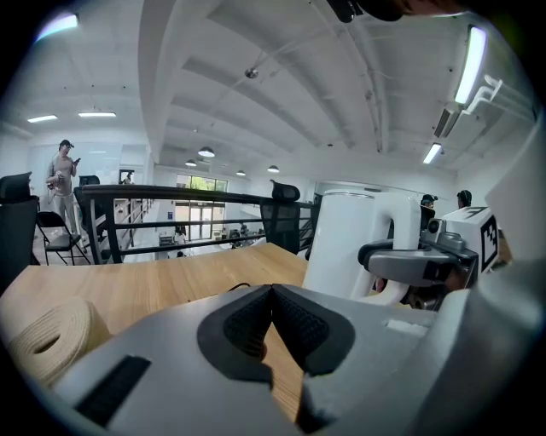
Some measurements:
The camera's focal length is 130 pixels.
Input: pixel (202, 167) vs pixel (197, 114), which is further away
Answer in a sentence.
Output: Of pixel (202, 167) and pixel (197, 114), the one farther from the camera is pixel (202, 167).
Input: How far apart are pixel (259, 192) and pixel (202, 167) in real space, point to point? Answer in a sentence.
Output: The Euclidean distance from pixel (259, 192) to pixel (202, 167) measures 3.18 meters.
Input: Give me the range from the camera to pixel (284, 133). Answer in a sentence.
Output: Pixel (284, 133) is at a depth of 4.37 meters.
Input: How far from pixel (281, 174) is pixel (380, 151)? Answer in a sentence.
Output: The distance from pixel (380, 151) to pixel (281, 174) is 4.21 meters.
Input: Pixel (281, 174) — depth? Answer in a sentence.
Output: From the lens, pixel (281, 174) is about 6.03 meters away.
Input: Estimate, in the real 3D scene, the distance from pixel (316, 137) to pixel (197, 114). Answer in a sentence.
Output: The distance separating pixel (316, 137) and pixel (197, 114) is roughly 4.25 meters.
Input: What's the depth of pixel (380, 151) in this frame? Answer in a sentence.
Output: Pixel (380, 151) sits 3.45 meters from the camera.
